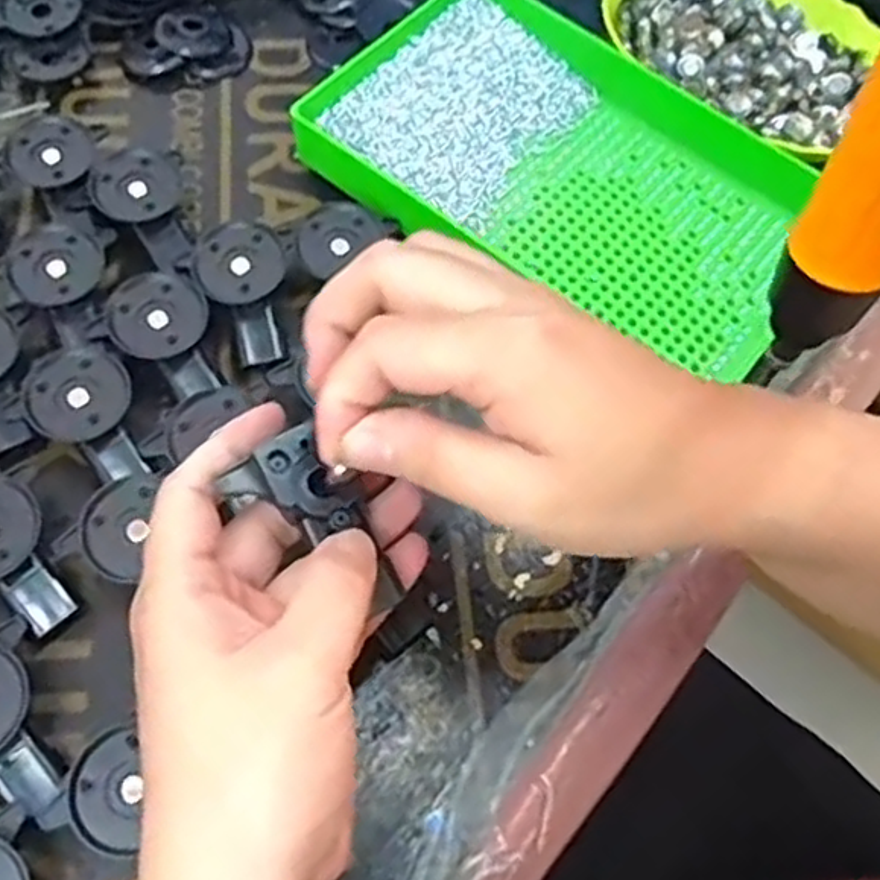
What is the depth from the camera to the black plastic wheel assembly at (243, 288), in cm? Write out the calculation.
Edge pixels: (221, 226), (284, 357)
Real size across the view ≈ 6.7 cm
Size in pixels = sqrt((284 - 221)^2 + (357 - 226)^2) = 145 px
Focal length ≈ 920 px
Depth = focal length * real size / size in pixels = 920 * 6.7 / 145 = 42.5 cm
